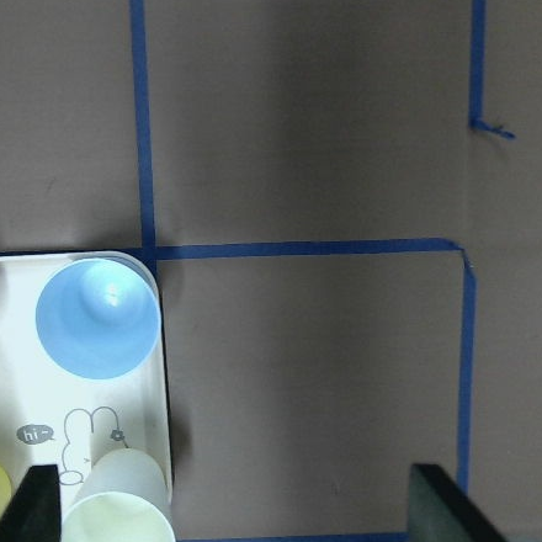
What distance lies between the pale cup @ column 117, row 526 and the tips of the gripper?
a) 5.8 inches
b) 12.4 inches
b

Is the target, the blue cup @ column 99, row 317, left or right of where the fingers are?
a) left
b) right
a

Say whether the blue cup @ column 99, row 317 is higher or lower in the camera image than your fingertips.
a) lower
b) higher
b

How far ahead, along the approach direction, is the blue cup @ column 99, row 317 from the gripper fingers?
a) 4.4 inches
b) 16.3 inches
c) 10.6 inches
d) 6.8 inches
c

